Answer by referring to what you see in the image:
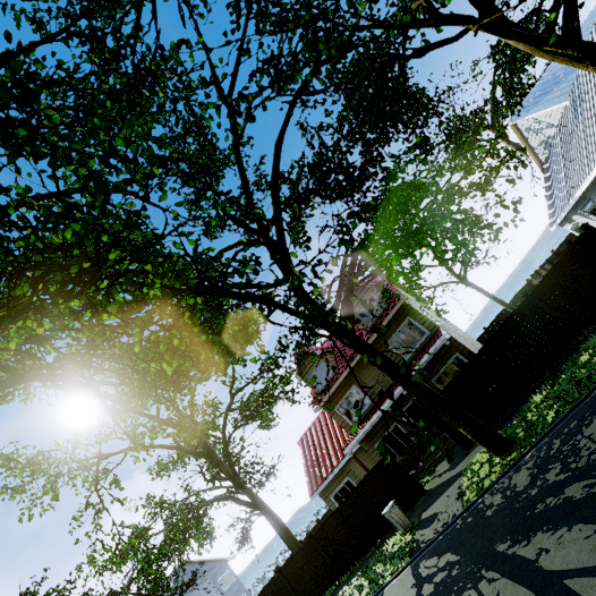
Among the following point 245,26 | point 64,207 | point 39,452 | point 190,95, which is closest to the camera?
point 64,207

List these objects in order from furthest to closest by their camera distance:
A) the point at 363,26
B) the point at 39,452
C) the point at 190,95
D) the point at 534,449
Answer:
the point at 39,452 → the point at 190,95 → the point at 534,449 → the point at 363,26

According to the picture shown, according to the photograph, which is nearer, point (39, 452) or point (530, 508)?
point (530, 508)

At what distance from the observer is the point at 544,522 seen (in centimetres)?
591

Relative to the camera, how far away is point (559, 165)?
75.2 feet

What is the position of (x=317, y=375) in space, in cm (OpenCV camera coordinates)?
(119, 480, 2201)

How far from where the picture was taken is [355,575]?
14.1 m

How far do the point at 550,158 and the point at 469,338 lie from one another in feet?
43.9

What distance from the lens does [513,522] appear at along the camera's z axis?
6.79m

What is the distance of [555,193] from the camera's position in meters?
24.7

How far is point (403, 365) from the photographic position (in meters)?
4.60

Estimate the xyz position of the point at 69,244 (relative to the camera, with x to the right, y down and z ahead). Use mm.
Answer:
(-4078, -944, 6440)

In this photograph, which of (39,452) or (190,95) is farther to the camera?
(39,452)

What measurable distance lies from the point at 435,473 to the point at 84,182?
18.8 meters

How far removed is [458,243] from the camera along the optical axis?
10.0 m

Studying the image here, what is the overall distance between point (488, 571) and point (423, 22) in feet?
35.2

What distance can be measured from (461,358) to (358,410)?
50.9 ft

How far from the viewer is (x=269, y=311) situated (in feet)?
27.3

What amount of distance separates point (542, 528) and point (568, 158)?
21.5m

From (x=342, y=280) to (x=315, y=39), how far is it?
6458 millimetres

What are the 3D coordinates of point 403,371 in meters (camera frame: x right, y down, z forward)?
(1.35, 0.94, 4.61)

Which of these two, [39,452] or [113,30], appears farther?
[39,452]

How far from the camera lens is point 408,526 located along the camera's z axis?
1217 centimetres
